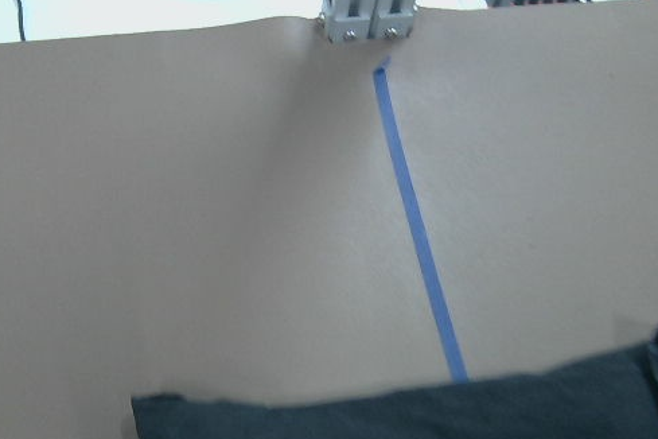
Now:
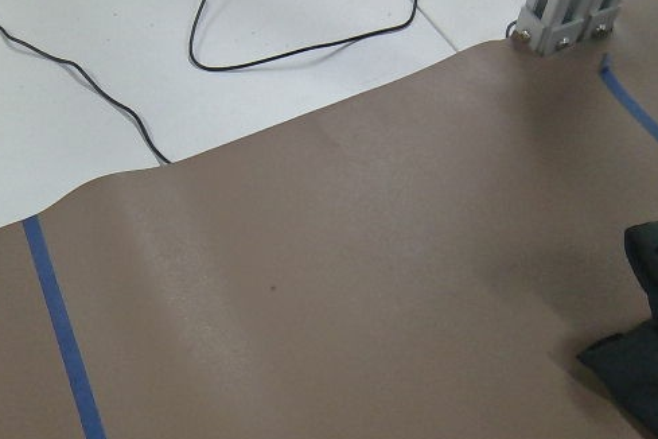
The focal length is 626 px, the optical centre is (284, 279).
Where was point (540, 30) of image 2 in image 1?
[328, 17]
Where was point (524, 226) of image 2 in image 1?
[225, 183]
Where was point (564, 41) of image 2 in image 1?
[351, 33]
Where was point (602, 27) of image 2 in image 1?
[393, 31]
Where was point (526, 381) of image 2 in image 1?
[149, 304]
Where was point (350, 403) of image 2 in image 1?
[2, 277]
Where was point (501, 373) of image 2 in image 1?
[133, 291]
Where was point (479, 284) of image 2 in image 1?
[160, 218]
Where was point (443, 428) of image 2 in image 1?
[62, 318]
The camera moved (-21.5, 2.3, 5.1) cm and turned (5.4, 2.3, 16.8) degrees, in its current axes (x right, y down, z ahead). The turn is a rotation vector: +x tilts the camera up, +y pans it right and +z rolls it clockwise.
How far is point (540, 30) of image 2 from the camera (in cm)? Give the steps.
In image 1: (328, 17)
Lens distortion: small
With the camera's turn undone = (328, 17) rotated by (-5.4, -2.3, -16.8) degrees = (236, 85)
Disparity in x = 236 - 540 = -304 px
Pixels from centre = 236 - 284 = -48 px
Depth = (focal length · move right - pixels from centre · move ahead) / disparity = (626 · (-21.5) - (-48) · 5.1) / (-304) = (-13459 - (-244.8)) / (-304) = -13214.2 / (-304) = 43.5 cm
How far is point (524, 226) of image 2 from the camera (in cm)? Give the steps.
In image 1: (225, 183)
Lens distortion: small
With the camera's turn undone = (225, 183) rotated by (-5.4, -2.3, -16.8) degrees = (184, 266)
Disparity in x = 184 - 524 = -340 px
Pixels from centre = 184 - 284 = -100 px
Depth = (focal length · move right - pixels from centre · move ahead) / disparity = (626 · (-21.5) - (-100) · 5.1) / (-340) = (-13459 - (-510)) / (-340) = -12949 / (-340) = 38.1 cm
